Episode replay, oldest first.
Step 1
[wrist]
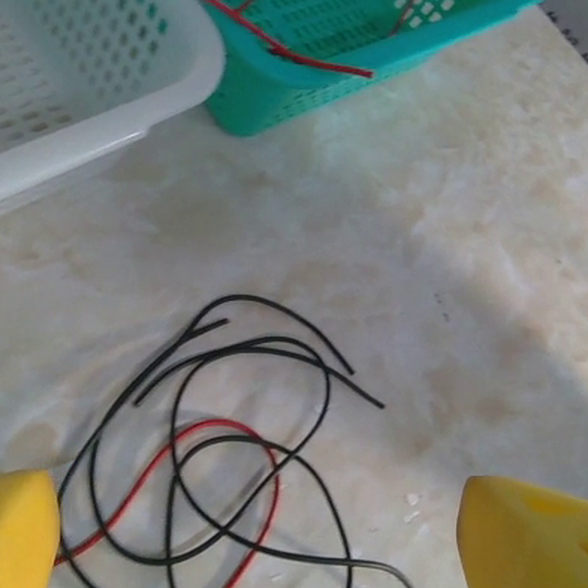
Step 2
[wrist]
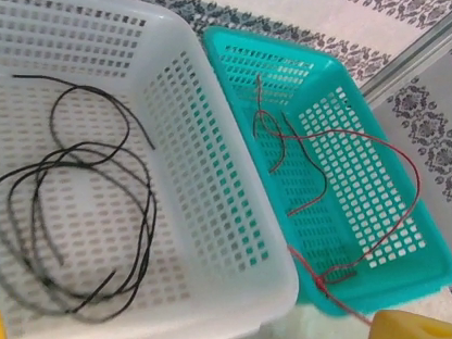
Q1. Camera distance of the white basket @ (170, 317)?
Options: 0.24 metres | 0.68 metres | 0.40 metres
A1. 0.40 metres

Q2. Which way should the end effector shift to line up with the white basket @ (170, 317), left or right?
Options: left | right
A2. left

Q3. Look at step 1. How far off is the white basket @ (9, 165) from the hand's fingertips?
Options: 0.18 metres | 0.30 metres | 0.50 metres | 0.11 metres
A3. 0.18 metres

